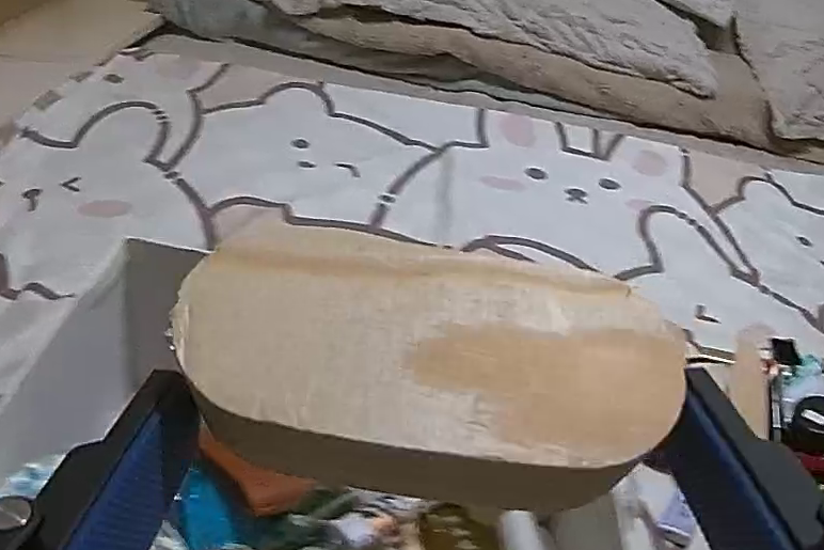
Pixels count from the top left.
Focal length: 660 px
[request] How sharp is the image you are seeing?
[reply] Somewhat soft and grainy
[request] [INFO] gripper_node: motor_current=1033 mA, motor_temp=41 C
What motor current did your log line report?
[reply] The log line reported a motor current of 1033 mA.
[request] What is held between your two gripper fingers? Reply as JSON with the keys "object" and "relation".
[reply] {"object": "pale rounded block", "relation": "between the gripper fingers"}
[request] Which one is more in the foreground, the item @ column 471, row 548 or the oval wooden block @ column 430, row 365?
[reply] The oval wooden block, by the look of it.
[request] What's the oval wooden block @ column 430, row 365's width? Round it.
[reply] About 4 cm.
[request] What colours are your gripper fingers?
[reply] Black and blue
